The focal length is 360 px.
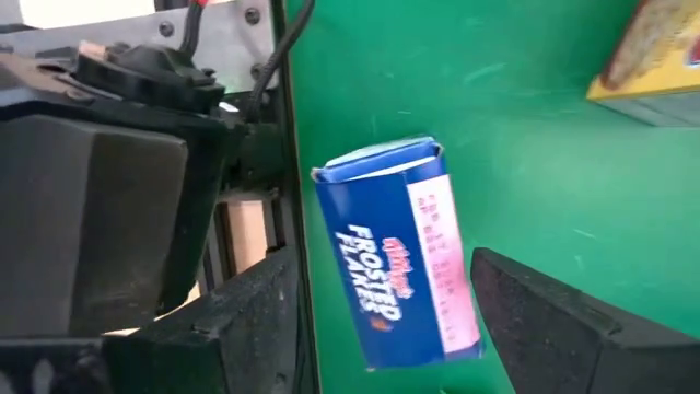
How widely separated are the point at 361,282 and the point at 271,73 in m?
0.126

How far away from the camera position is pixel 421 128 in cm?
21.3

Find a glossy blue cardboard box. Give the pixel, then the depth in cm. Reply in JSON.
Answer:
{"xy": [399, 252], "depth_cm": 10.7}

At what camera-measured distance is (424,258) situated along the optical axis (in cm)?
10.7

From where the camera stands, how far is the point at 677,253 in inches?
8.44

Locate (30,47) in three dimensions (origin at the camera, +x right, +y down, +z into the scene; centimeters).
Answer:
(-19.1, -9.0, 20.7)

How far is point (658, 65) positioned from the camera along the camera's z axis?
14.5cm

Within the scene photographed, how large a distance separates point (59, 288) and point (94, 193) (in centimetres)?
2.5

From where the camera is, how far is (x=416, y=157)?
98 millimetres

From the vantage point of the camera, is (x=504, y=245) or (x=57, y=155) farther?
(x=504, y=245)

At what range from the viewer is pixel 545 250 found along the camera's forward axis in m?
0.223

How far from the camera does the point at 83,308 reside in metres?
0.093

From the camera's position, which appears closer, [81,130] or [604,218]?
[81,130]

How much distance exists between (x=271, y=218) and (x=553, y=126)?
17.4 cm

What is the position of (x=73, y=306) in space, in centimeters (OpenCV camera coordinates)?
(-7.2, 2.7, 9.0)

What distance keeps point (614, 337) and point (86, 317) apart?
0.121 metres

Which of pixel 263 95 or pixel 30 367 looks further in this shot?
pixel 263 95

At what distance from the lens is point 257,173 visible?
0.595ft
